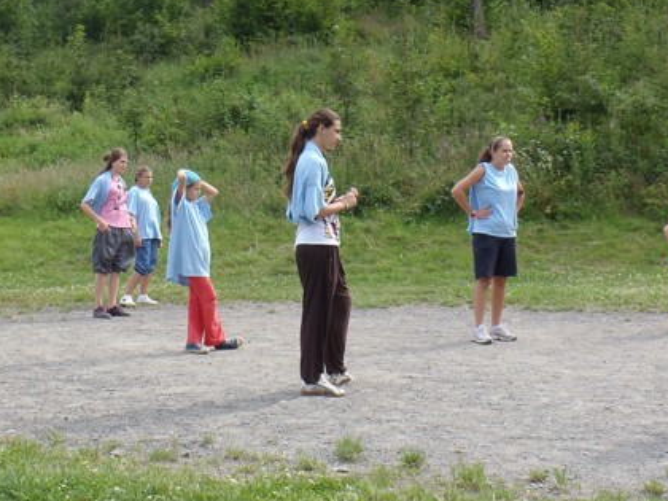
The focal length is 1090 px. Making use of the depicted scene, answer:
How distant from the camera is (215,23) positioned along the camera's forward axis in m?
36.2

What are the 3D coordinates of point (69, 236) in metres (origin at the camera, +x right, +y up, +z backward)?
(-5.13, 0.28, -21.28)

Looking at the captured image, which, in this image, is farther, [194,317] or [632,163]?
[632,163]

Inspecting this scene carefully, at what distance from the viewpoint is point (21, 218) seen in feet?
74.9

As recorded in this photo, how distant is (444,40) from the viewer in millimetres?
30494

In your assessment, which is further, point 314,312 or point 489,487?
point 314,312

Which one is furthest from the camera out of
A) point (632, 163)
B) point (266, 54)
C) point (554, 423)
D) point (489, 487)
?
point (266, 54)

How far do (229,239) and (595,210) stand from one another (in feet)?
23.2

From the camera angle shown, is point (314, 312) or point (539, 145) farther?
point (539, 145)

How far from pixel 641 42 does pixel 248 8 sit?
15154mm

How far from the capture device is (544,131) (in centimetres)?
2262

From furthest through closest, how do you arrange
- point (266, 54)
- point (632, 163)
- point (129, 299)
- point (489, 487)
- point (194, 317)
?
point (266, 54), point (632, 163), point (129, 299), point (194, 317), point (489, 487)

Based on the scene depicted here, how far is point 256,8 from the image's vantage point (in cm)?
3535

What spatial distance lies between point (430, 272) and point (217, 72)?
54.1ft

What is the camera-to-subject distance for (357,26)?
35.6m

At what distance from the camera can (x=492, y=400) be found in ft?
26.5

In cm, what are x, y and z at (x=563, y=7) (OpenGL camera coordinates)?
(654, 693, -3062)

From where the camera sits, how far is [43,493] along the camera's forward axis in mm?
5379

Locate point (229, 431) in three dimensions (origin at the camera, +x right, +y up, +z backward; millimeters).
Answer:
(-686, -1198, -7219)

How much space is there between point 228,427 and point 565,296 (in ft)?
26.9

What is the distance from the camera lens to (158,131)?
2675 cm

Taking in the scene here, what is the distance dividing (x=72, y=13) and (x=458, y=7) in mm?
14679

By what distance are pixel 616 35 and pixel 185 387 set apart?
19761mm
